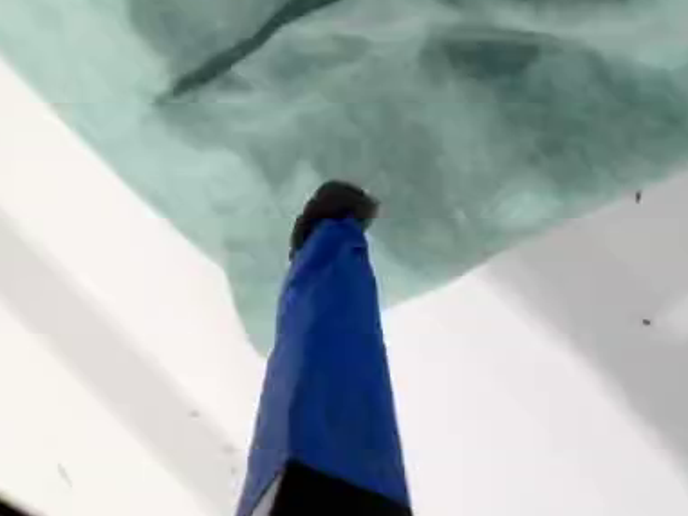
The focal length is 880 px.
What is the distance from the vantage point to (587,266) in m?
0.158

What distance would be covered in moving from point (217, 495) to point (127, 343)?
61 mm

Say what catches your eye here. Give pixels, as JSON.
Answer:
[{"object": "tshirt", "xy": [540, 60]}]

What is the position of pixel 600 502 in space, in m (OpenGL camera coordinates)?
(0.055, -0.052, -0.192)

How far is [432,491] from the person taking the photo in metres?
0.211

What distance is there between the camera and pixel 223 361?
0.230m

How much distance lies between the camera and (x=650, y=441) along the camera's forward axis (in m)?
0.176

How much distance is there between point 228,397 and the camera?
238 millimetres

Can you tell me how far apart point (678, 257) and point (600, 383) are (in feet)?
0.111

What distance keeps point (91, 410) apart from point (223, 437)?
0.158ft

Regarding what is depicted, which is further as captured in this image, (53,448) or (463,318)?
(53,448)

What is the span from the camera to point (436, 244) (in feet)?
0.560

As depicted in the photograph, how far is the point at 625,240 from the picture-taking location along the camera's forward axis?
15.2 centimetres

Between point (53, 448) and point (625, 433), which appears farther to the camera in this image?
point (53, 448)

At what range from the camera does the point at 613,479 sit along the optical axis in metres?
0.186

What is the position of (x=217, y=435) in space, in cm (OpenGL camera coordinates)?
(-3.6, -5.1, -25.0)

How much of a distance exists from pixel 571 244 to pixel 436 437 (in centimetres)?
6.3
